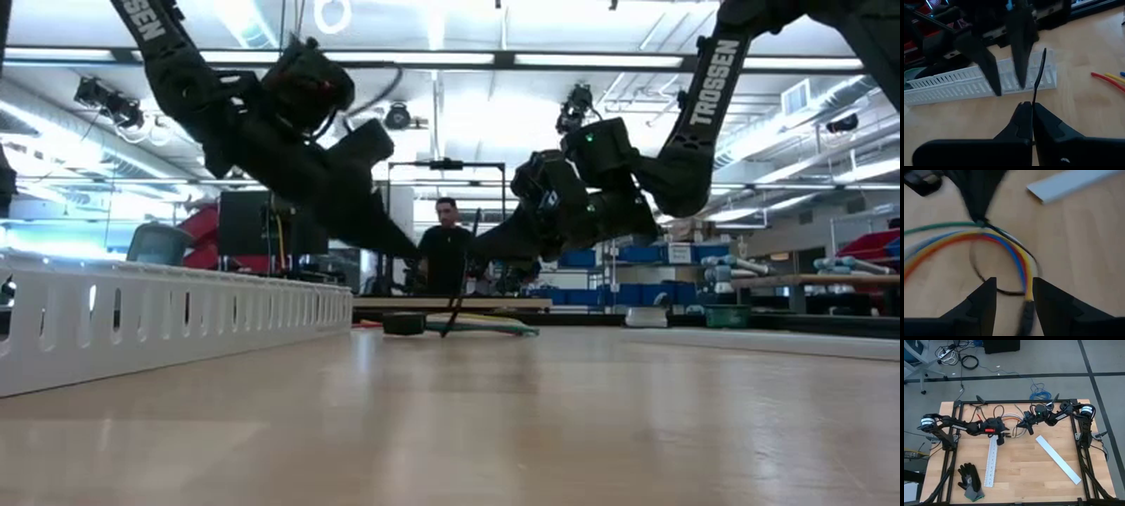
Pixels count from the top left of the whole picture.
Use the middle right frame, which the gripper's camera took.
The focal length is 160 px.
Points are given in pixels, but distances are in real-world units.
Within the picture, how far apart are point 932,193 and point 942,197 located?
9.3 cm

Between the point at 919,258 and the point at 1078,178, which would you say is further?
the point at 1078,178

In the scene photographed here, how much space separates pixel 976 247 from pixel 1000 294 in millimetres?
76

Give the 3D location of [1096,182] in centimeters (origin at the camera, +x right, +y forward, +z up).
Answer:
(15.0, 31.0, 12.9)

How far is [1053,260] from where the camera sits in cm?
20.7

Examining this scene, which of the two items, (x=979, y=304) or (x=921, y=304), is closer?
(x=979, y=304)

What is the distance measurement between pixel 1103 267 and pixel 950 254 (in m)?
0.193

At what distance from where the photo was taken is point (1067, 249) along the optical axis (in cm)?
21.7

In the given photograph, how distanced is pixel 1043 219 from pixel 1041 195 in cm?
4.9

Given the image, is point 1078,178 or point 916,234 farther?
point 1078,178

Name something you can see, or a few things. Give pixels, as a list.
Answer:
- cables [964,237]

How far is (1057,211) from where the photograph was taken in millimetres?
264

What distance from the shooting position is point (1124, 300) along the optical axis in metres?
0.176

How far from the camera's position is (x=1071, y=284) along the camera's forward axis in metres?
0.187

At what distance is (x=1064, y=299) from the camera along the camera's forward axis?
0.247 feet

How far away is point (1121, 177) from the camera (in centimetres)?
32.1

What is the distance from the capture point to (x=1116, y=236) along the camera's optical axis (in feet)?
0.760

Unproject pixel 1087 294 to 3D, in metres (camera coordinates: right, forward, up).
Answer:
(0.079, 0.180, -0.045)
